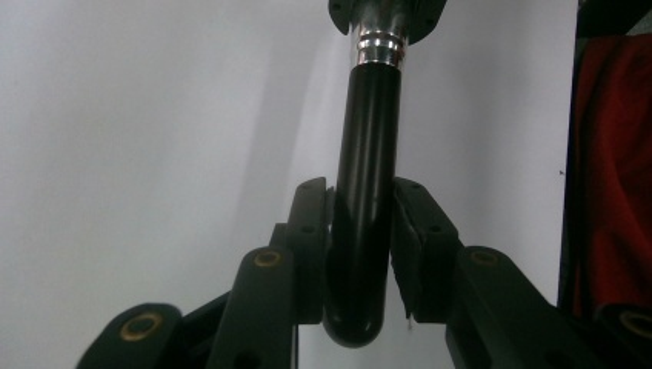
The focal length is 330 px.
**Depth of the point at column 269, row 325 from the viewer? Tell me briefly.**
2.1 inches from the camera.

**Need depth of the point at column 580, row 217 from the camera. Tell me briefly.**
Roughly 8.2 inches.

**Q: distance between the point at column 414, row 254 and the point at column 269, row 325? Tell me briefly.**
They're about 1.5 inches apart.

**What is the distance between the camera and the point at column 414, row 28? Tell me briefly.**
I'd estimate 3.9 inches.

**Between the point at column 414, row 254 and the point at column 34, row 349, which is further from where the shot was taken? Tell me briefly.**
The point at column 34, row 349 is deeper.

